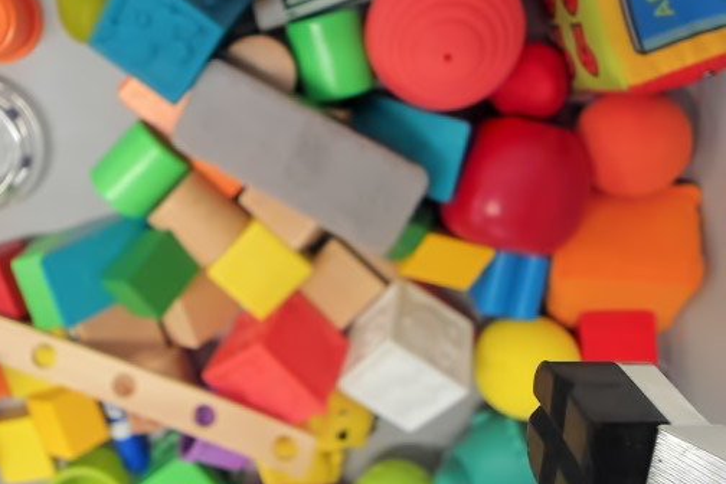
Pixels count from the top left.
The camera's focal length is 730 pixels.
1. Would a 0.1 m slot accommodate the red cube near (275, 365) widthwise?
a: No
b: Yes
b
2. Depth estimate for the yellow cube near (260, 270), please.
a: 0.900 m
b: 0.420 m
b
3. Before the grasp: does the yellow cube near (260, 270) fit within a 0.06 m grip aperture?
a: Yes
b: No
a
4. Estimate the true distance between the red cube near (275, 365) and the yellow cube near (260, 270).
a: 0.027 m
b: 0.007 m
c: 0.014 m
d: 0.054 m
d
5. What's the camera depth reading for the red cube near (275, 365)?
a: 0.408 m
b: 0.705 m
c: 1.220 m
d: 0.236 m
a
